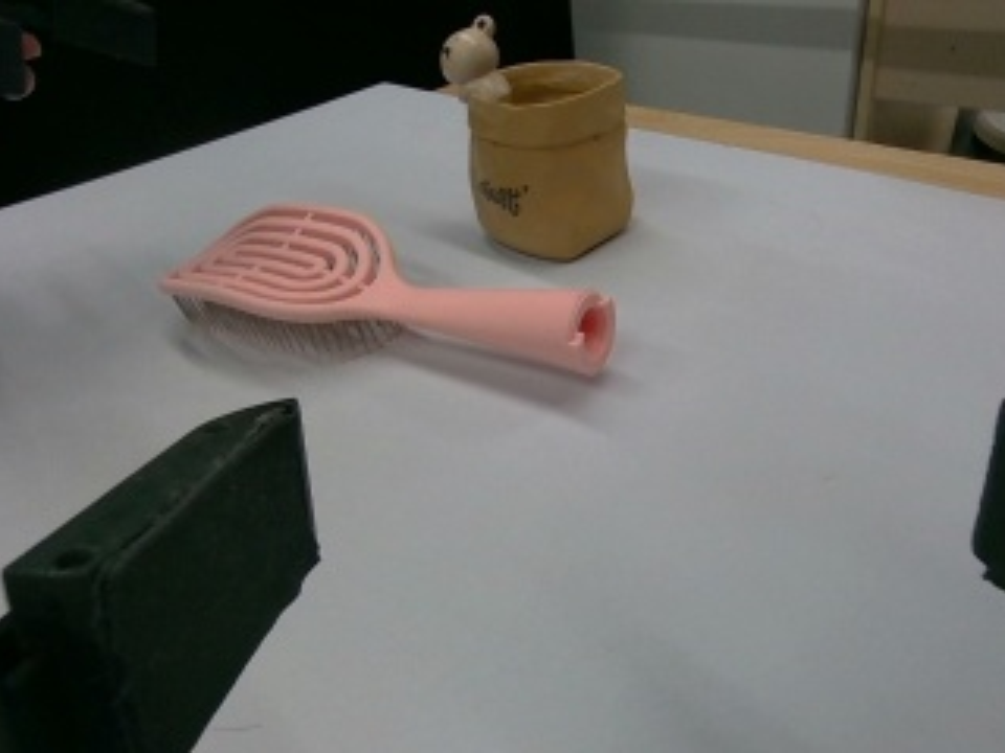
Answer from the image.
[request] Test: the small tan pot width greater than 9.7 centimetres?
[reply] No.
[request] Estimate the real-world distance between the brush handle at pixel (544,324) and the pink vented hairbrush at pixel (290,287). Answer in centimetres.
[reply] ~12.1 centimetres.
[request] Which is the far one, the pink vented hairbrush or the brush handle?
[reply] The pink vented hairbrush.
